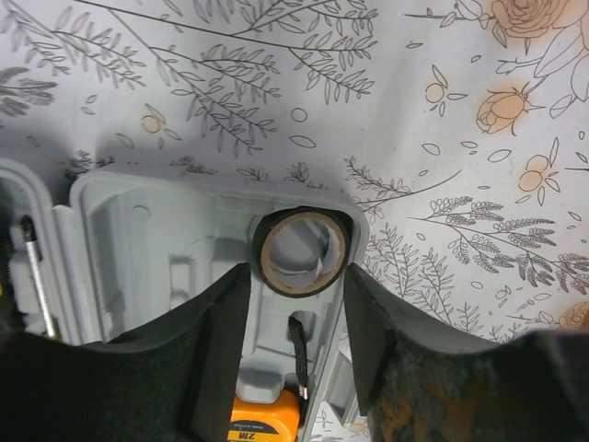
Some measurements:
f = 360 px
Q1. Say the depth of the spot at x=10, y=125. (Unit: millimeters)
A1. 150 mm

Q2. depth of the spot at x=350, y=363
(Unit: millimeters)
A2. 185 mm

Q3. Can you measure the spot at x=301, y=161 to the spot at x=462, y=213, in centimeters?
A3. 8.2 cm

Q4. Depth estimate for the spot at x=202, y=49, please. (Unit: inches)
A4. 5.4 in

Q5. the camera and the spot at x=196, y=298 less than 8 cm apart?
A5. No

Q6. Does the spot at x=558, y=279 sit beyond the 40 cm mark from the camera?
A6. No

